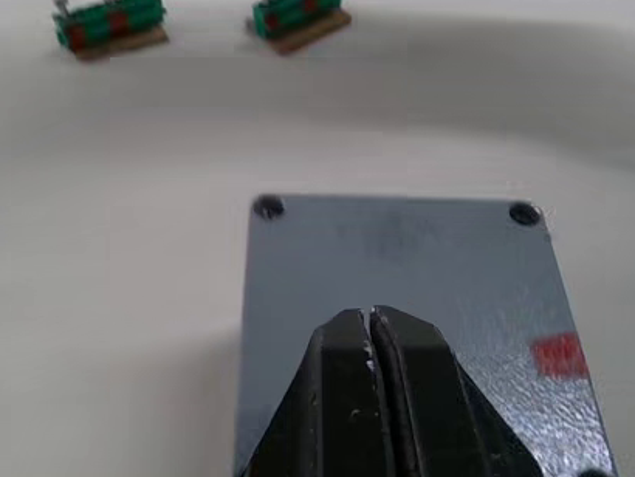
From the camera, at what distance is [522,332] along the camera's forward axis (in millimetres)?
130

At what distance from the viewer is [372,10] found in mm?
301

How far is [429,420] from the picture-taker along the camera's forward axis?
65 mm

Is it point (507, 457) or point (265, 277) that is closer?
point (507, 457)

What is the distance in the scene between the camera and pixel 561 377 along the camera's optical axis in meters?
0.12

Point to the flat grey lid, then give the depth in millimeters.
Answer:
[471, 307], 131 millimeters

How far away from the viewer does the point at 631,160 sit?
0.25 metres

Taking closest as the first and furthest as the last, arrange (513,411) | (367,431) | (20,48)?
1. (367,431)
2. (513,411)
3. (20,48)

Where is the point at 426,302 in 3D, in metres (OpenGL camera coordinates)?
(0.023, -0.014, -0.129)

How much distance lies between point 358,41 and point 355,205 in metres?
0.16

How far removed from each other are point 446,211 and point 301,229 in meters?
0.04

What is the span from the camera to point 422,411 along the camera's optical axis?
66mm

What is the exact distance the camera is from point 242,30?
0.29 meters

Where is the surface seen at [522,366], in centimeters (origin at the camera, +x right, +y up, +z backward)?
(4.2, -2.6, -12.4)

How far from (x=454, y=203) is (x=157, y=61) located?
173 mm

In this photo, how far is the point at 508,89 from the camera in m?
0.27

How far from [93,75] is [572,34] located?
0.727 feet
